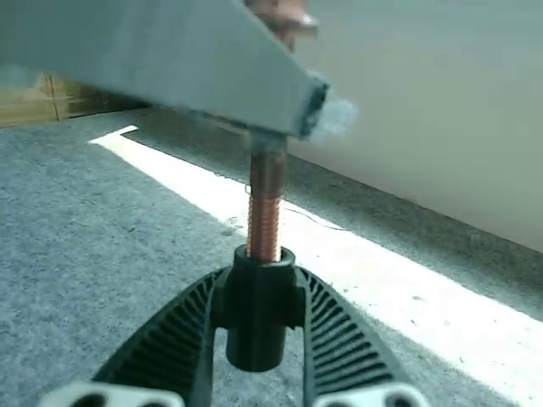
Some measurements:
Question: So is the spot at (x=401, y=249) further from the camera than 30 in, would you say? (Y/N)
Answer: N

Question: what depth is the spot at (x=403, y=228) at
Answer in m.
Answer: approximately 0.442 m

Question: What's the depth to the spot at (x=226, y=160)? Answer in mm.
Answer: approximately 560 mm

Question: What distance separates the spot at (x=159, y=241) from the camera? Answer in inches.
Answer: approximately 14.6 in

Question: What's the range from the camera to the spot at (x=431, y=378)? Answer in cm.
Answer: approximately 26.6 cm

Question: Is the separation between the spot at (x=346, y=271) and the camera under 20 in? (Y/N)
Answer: Y

